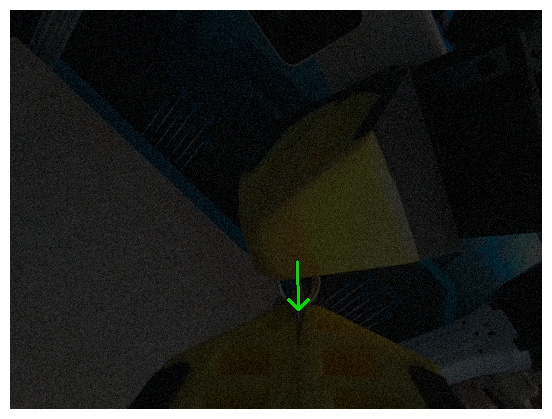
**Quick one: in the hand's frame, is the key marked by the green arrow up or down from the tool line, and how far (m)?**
up by 0.011

